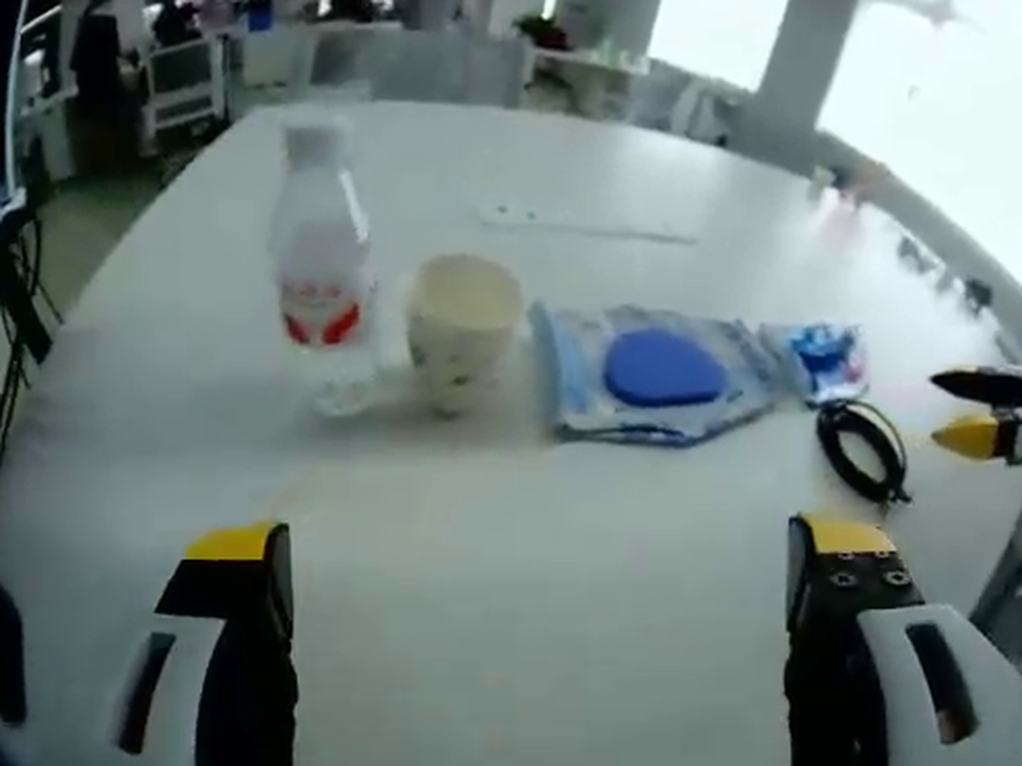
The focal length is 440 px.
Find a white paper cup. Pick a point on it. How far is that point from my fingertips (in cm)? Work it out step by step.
Where the fingertips would meet: at (516, 509), depth ≈ 12.4 cm
White paper cup: at (467, 302), depth ≈ 24.7 cm
Forward = object depth - fingertip depth = 24.7 - 12.4 = 12.3 cm
Right of the fingertips ≈ -3.0 cm
Down from the fingertips ≈ -7.2 cm
Total distance = sqrt(forward^2 + right^2 + down^2) = sqrt(12.3^2 + (-3.0)^2 + (-7.2)^2) = 14.6 cm
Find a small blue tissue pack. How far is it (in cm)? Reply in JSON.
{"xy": [641, 374], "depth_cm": 31.9}
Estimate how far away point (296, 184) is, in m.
0.167
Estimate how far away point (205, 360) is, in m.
0.262
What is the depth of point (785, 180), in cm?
106.3
